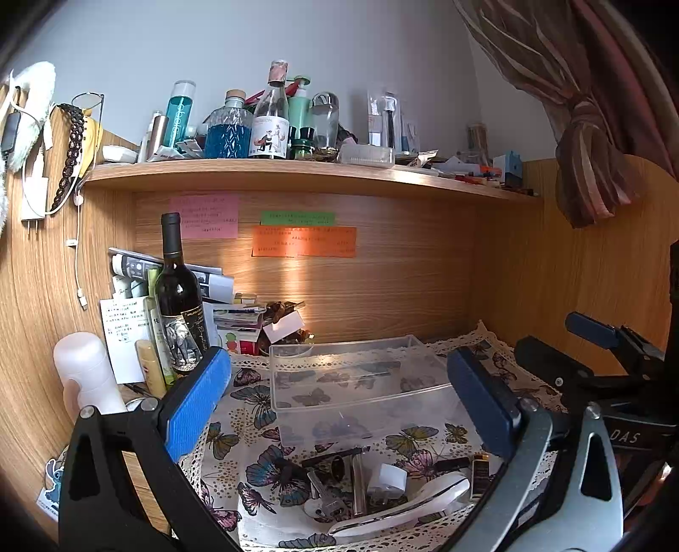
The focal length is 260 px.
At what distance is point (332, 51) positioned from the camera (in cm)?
44.6

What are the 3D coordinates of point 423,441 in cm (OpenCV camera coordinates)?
(11.1, 22.4, 28.5)

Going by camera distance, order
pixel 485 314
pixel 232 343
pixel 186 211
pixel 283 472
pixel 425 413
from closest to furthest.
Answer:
1. pixel 283 472
2. pixel 425 413
3. pixel 232 343
4. pixel 186 211
5. pixel 485 314

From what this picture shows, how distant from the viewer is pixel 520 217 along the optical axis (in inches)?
17.29

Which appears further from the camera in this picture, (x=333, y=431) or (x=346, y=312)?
(x=346, y=312)

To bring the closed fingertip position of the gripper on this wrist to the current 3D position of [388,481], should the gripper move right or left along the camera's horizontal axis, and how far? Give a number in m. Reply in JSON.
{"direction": "right", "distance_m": 0.048}

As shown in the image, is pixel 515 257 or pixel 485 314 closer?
pixel 515 257

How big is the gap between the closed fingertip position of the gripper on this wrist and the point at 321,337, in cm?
44.3

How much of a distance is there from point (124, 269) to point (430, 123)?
2.322ft

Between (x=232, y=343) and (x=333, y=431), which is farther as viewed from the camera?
(x=232, y=343)

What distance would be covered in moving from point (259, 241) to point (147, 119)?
0.41 m

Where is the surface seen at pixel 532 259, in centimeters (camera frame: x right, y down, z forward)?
(38.0, -3.1, 41.4)

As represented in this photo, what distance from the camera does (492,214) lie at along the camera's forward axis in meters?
0.52

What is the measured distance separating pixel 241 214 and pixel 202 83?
1.090 feet

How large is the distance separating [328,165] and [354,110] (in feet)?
1.04

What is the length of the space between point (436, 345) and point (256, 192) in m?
0.50

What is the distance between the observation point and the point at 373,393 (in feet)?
1.31

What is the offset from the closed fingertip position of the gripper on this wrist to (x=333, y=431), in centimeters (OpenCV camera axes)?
(-0.8, 16.0, 15.2)

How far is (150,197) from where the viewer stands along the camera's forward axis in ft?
1.33

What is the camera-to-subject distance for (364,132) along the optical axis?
0.51 metres

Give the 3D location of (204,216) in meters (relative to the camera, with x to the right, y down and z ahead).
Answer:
(-0.264, -0.113, 0.449)

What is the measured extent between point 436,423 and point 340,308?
0.31 m

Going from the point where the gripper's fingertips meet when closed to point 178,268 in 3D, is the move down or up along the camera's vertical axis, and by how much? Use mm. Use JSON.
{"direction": "up", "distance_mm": 42}

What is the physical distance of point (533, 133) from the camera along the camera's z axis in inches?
15.92

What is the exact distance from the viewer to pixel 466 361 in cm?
8.9

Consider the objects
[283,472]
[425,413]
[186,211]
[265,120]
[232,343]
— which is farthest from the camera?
[186,211]

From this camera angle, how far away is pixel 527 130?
0.42 m
